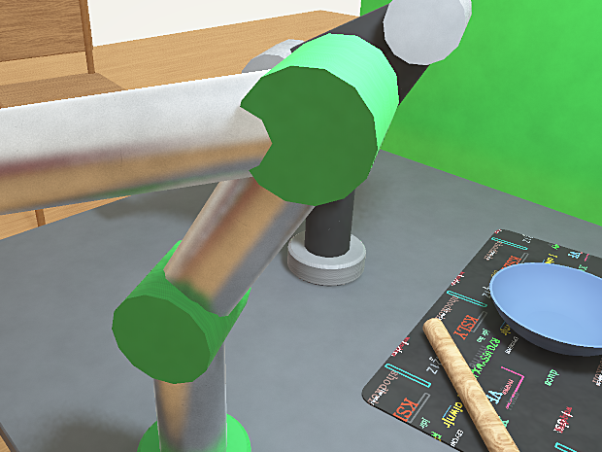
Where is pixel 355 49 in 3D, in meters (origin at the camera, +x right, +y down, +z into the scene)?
(0.032, -0.105, 0.355)

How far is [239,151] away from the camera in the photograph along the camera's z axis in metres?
0.329

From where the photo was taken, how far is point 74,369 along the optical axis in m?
0.669

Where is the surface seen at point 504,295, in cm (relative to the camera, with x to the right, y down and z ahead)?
(26.5, 9.0, 80.2)

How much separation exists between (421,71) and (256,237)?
0.412m

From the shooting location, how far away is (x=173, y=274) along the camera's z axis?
42.3 cm

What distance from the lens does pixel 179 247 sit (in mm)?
426

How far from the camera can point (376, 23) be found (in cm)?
68.4

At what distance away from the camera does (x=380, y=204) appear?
1074 mm

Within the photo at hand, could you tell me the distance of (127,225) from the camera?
970 millimetres

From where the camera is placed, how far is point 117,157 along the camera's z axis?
0.318 meters
